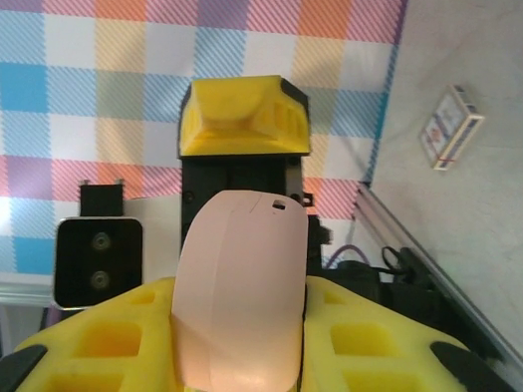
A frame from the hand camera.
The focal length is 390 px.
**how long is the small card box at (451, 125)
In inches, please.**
roughly 3.4 inches

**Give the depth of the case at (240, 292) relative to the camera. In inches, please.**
roughly 3.0 inches

